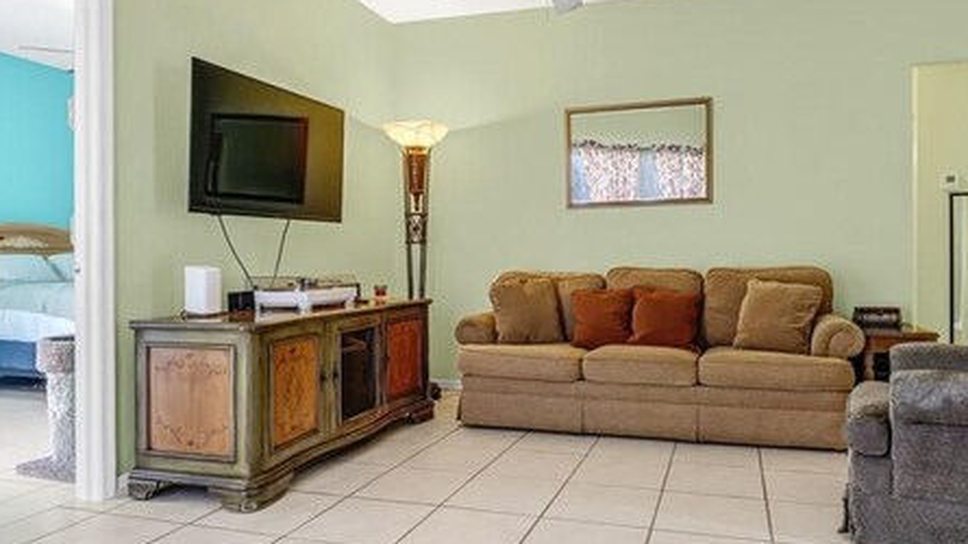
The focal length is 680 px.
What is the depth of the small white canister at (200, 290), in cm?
307.8
